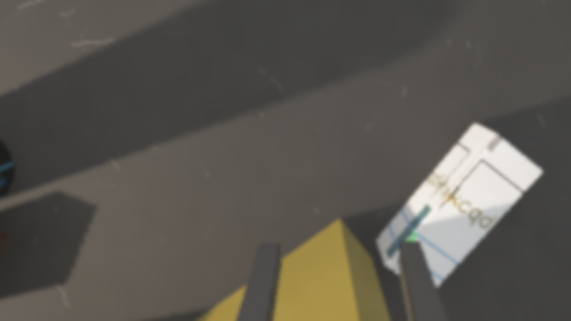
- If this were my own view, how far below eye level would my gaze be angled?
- around 75 degrees
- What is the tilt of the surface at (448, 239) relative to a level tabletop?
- around 0 degrees
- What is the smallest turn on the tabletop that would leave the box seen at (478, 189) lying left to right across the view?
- around 54 degrees
